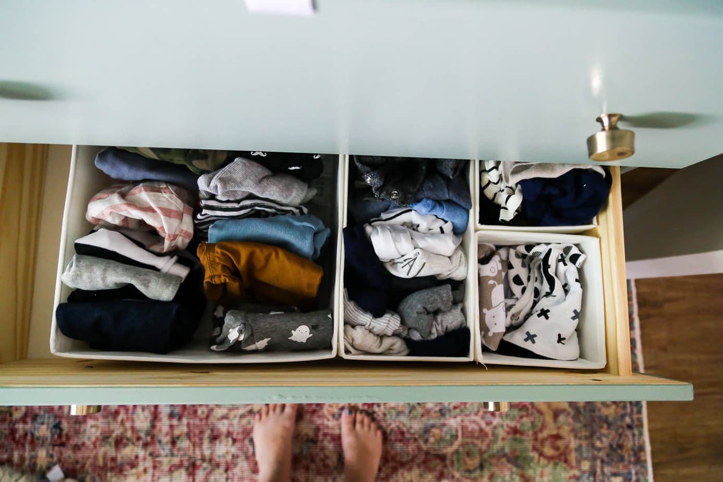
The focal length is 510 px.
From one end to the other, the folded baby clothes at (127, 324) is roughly 13.5 cm.
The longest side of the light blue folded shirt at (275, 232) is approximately 12.4 cm.
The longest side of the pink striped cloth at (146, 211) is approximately 10.6 cm.
